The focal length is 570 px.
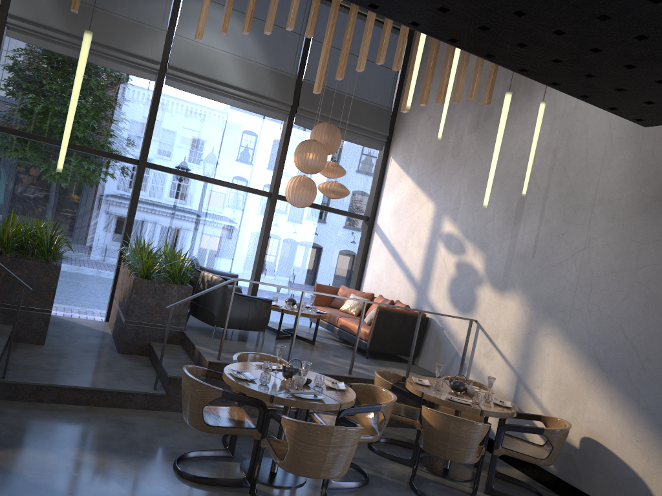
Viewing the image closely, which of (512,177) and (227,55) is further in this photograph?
(227,55)

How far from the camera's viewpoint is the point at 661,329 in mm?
4976

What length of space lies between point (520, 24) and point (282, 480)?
4.25 m

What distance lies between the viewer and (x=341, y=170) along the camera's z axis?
8413 mm

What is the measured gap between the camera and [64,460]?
4.10 meters

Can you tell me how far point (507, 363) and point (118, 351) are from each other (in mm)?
4479

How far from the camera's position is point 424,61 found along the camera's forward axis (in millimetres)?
9490

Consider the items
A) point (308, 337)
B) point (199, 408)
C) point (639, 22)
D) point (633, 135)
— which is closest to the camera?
point (639, 22)

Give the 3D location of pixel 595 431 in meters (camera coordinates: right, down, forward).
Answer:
(2.47, 1.71, 5.36)

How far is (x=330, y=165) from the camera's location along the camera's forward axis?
8381mm

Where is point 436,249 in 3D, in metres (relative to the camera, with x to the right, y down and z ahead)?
(1.51, 0.02, 8.17)

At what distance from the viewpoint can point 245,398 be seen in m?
4.22

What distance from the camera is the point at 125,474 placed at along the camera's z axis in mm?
4083

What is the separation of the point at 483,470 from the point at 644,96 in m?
5.40

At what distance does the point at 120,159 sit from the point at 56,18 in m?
2.01

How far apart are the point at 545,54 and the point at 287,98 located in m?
8.36

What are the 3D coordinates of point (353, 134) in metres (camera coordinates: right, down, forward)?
(0.38, -1.92, 9.68)

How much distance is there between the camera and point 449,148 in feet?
27.4

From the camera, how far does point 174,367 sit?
5.89m

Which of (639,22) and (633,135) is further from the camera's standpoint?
(633,135)

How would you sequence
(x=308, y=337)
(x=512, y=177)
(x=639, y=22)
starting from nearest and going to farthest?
(x=639, y=22) < (x=512, y=177) < (x=308, y=337)

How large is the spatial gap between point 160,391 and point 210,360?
0.55 m

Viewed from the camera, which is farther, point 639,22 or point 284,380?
point 284,380
